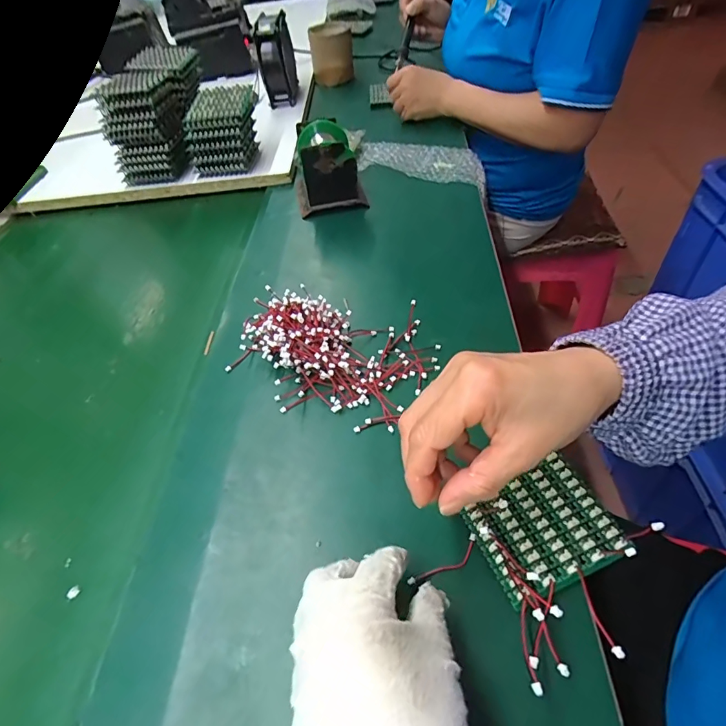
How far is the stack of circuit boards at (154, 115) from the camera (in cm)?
65.9
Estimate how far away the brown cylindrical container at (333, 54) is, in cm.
90.3
